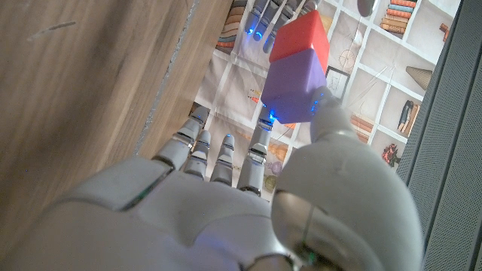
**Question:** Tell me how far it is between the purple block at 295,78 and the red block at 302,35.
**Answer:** 3.8 centimetres

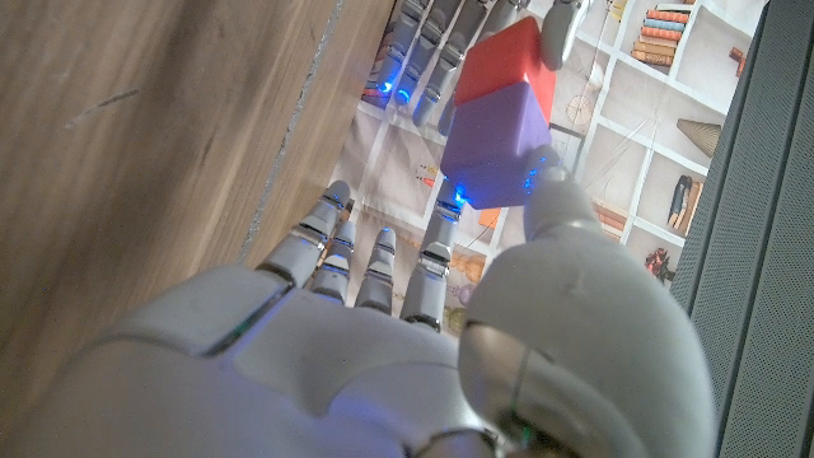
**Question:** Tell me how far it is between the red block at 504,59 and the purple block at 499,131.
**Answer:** 3.9 centimetres

